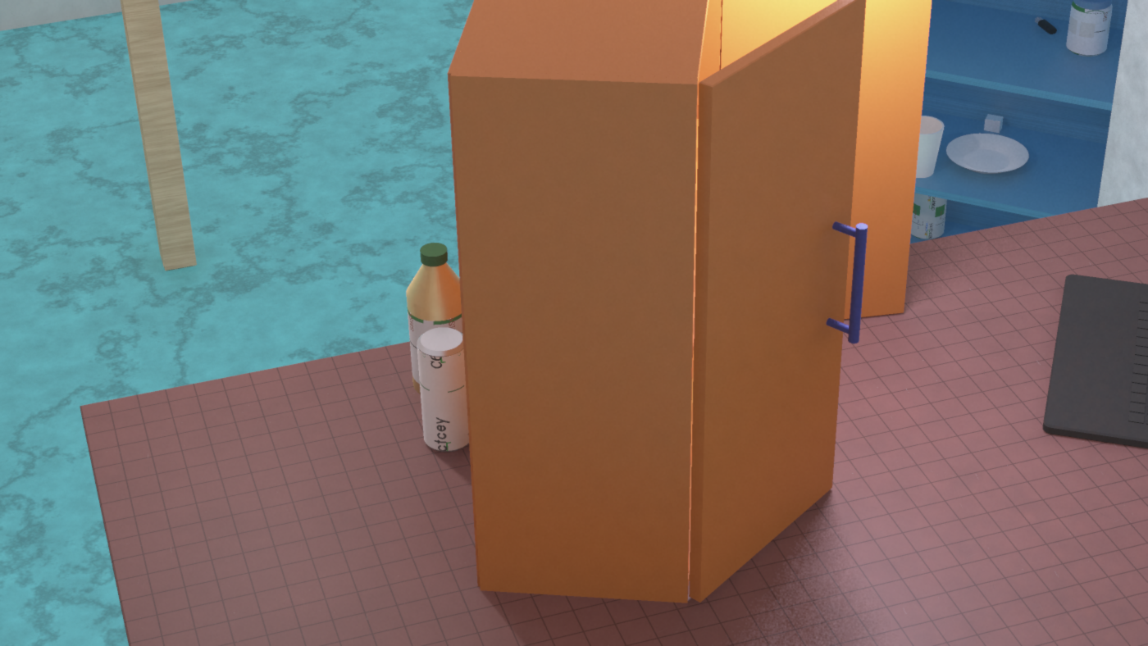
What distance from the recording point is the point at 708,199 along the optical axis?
169.4 cm

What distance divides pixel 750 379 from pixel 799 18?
0.471 metres

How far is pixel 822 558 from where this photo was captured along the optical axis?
2002mm

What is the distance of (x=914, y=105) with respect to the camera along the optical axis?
2213mm

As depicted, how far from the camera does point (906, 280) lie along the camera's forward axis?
2.344 m

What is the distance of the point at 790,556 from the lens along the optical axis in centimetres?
200.6

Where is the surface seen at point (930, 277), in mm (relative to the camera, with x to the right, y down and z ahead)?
(439, -56, 2438)

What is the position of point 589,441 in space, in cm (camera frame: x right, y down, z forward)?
(1.4, 11.1, 185.2)

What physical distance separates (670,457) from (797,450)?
0.647 feet

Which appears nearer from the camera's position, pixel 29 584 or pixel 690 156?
pixel 690 156

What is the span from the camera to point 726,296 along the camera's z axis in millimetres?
1774

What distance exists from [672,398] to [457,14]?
10.701 feet

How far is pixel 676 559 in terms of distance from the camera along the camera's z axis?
6.300 feet

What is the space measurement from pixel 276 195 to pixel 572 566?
7.881 feet

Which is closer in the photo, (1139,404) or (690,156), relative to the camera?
(690,156)

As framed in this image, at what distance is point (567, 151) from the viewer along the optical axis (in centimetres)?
168.3

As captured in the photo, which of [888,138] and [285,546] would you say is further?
[888,138]
